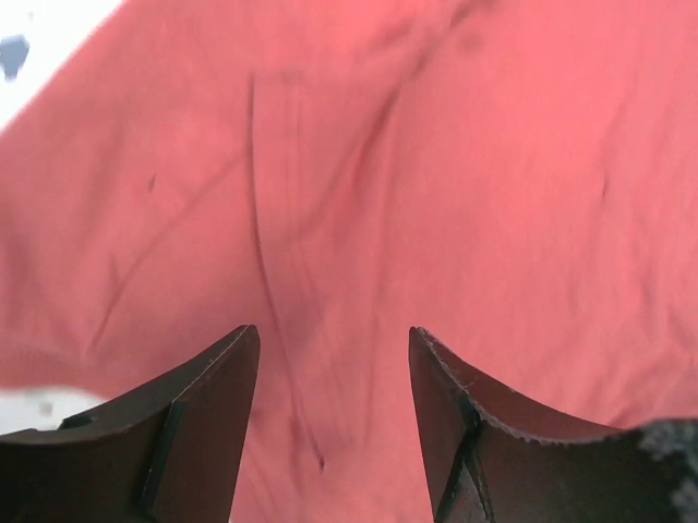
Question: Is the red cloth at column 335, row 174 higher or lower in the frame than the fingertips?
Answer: higher

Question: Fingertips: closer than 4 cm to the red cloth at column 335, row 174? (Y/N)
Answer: N

